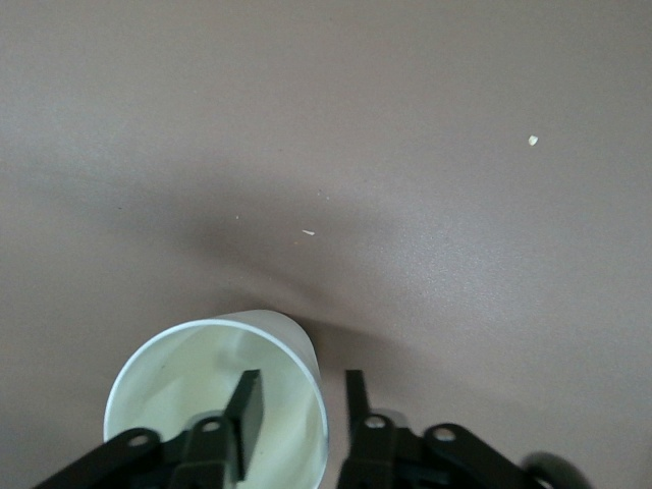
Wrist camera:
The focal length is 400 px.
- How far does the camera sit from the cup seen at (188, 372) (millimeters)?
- approx. 181 millimeters
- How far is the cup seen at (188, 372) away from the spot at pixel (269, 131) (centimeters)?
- approx. 12.7 centimeters
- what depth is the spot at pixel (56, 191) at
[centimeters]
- approx. 21.5 centimeters
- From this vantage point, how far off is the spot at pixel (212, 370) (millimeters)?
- approx. 195 millimeters
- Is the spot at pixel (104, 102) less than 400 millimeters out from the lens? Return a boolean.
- true
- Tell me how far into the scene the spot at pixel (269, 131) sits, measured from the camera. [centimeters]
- approx. 21.1 centimeters
